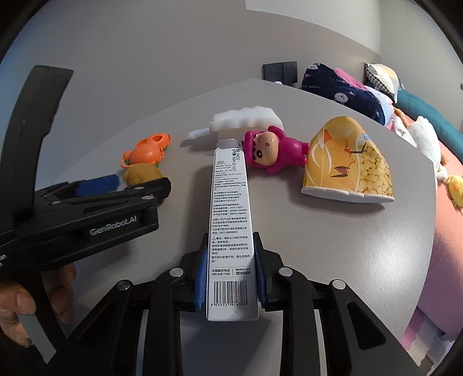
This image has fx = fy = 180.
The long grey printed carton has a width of 2.7 centimeters.
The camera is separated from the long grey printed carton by 10.8 centimeters.
